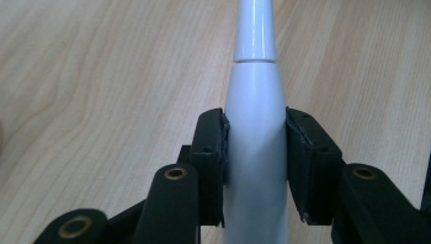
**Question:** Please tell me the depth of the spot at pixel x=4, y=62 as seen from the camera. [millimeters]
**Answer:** Roughly 196 millimeters.

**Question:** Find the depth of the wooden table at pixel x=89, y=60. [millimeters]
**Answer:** Roughly 195 millimeters.

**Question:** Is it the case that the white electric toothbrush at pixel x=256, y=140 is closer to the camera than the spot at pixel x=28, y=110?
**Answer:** Yes.

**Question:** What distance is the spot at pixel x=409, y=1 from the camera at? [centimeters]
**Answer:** Roughly 20.4 centimeters.

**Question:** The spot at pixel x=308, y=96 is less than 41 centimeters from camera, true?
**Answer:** Yes.

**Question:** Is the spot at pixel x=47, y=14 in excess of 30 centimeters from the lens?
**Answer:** No.

